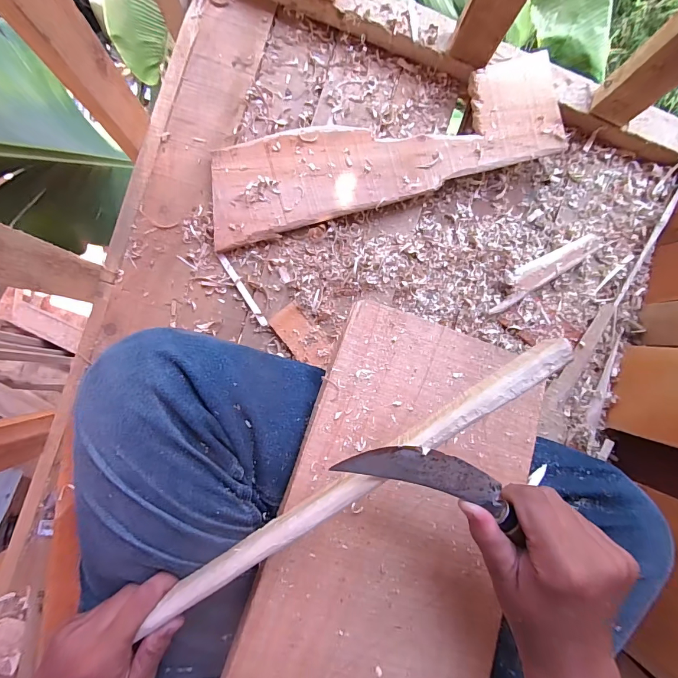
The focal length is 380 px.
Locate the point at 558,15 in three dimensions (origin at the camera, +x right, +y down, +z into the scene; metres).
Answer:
(0.690, -1.017, 1.187)

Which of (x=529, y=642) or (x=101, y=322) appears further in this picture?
(x=101, y=322)

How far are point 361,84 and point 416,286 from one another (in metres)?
0.280

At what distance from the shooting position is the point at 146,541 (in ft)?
0.913

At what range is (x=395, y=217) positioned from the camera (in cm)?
51.2

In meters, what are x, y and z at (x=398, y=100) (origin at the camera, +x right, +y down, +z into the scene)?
(0.080, -0.322, 0.509)

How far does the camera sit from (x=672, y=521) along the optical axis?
395 millimetres

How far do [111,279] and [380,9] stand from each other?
0.478 m

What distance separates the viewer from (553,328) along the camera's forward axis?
20.25 inches

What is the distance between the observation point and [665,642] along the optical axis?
1.226 feet

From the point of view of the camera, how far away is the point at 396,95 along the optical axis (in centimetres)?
50.9

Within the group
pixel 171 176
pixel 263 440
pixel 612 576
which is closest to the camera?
pixel 612 576

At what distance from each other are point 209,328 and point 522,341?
0.421m

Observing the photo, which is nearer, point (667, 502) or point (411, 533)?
point (411, 533)

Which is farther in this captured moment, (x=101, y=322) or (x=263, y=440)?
(x=101, y=322)

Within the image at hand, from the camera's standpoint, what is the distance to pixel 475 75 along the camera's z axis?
1.561ft

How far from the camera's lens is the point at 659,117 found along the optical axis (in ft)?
1.640

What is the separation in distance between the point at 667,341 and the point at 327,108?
0.533 metres

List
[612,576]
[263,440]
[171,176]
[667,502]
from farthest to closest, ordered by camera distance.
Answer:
[171,176], [667,502], [263,440], [612,576]

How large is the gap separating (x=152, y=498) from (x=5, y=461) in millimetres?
280

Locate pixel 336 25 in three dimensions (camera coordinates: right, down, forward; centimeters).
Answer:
(-0.3, -40.4, 48.6)

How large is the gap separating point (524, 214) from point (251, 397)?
0.456 m

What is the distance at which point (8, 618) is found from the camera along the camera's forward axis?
475 mm
